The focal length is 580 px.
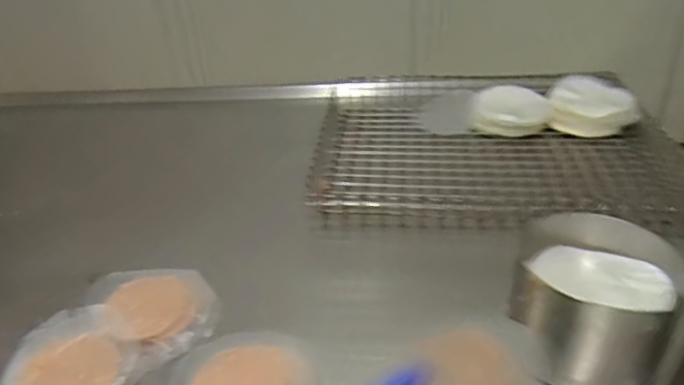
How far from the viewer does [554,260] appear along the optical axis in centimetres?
57.5

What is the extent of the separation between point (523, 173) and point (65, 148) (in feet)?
2.998

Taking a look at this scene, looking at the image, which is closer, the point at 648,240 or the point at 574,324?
the point at 574,324

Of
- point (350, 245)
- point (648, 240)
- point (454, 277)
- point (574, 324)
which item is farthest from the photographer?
point (350, 245)

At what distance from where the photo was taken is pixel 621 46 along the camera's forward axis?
7.205 feet

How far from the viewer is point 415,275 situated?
25.90 inches

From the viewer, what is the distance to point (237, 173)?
1302 millimetres

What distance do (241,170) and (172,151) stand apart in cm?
15.5

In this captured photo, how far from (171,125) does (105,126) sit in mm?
133

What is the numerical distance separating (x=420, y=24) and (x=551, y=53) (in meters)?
0.534

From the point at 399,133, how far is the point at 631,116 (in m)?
0.369

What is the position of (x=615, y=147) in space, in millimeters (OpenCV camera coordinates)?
(432, -71, 920)

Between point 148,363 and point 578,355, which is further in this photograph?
point 148,363

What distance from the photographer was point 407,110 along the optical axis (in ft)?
3.491

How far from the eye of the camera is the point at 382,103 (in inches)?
43.25

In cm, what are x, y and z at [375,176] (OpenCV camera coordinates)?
(5.0, -2.4, 86.4)

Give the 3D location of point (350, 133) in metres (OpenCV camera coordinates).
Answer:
(0.014, -0.099, 0.982)

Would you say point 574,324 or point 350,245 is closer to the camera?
point 574,324

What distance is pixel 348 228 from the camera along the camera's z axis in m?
0.771

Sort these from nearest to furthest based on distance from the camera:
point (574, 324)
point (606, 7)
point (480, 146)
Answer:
point (574, 324) < point (480, 146) < point (606, 7)

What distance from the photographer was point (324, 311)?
2.179 ft

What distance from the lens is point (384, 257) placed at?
703 mm

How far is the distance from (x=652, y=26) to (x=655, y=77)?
0.187 meters
